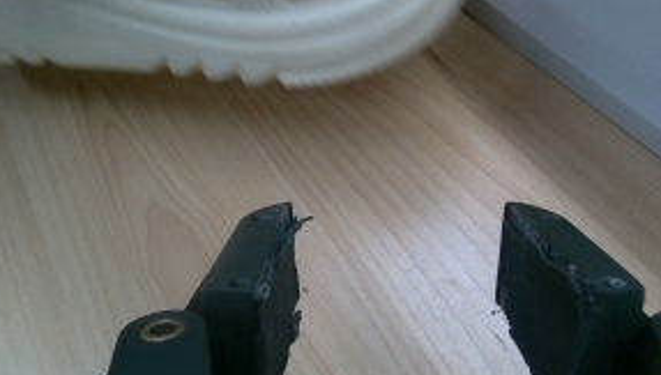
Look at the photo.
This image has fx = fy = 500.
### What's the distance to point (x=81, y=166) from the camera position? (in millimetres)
Along the camera's viewing axis, point (x=81, y=166) is 240 millimetres out.

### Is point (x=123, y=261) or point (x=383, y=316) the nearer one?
Checking point (x=123, y=261) against point (x=383, y=316), the one with less depth is point (x=383, y=316).

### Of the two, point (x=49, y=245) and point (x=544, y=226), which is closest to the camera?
Point (x=49, y=245) and point (x=544, y=226) differ in depth, and the closer of them is point (x=544, y=226).

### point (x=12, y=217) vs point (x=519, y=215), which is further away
Of point (x=12, y=217) and point (x=519, y=215), the one farther from the camera is point (x=12, y=217).

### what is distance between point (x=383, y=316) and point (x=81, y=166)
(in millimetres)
The 3D distance between point (x=383, y=316) and point (x=81, y=166) comes to 159 millimetres.

